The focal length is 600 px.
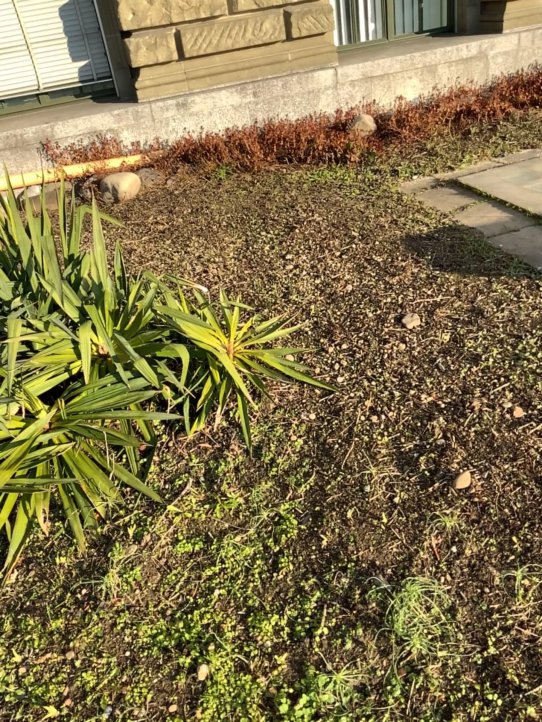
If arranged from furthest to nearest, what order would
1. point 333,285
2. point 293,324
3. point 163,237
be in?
point 163,237 > point 333,285 > point 293,324

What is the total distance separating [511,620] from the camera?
55.3 inches

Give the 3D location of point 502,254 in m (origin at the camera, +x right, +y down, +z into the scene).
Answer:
(1.19, -0.51, 3.04)

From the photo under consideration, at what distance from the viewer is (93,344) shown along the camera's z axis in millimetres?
2154

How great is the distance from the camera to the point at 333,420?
2072mm

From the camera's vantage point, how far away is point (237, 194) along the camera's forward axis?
14.6 feet

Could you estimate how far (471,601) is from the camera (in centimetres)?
146

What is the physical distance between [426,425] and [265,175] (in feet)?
11.0

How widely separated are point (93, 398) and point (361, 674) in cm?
122

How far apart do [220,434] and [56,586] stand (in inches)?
27.8

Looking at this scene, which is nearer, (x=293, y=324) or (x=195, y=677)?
(x=195, y=677)

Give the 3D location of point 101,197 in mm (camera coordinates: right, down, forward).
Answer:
(-1322, -1226, 4691)

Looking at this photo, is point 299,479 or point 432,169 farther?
point 432,169

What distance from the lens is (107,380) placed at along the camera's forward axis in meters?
2.13

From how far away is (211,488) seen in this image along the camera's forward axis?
1.92 m

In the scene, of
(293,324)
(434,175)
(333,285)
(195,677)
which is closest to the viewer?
(195,677)

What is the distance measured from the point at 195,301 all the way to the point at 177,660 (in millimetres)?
1539

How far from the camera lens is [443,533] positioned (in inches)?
63.4

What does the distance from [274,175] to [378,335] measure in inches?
107

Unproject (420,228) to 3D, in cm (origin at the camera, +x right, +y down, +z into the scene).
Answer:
(88, -73, 347)

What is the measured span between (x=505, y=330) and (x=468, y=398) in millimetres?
487

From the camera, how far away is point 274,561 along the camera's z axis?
164 centimetres

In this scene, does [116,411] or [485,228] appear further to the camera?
[485,228]
